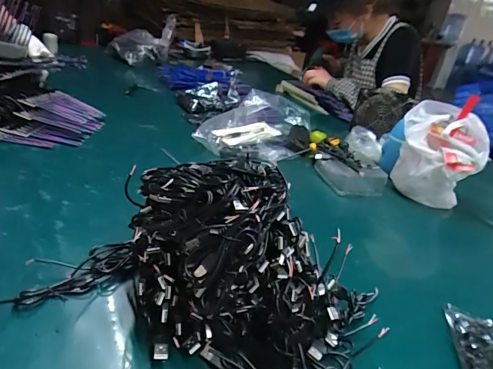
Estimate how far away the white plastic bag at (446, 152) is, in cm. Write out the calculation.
Endpoints: (439, 101), (439, 209)
True size ~ 21.1 cm
Size in pixels = 209 - 101 = 108 px
Focal length ~ 380 px
Depth = focal length * true size / size in pixels = 380 * 21.1 / 108 = 74.2 cm
